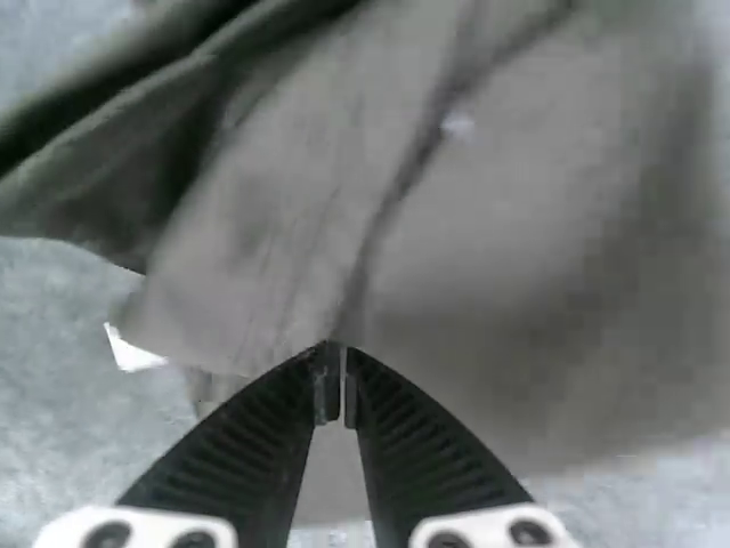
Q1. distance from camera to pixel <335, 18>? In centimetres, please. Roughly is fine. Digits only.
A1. 12

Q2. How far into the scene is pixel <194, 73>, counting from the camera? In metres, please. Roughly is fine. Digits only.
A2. 0.13

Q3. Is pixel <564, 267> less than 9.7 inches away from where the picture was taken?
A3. yes

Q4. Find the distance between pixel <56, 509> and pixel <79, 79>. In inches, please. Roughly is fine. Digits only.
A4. 7

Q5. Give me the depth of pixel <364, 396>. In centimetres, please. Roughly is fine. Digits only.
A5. 11

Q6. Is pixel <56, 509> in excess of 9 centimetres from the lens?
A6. yes

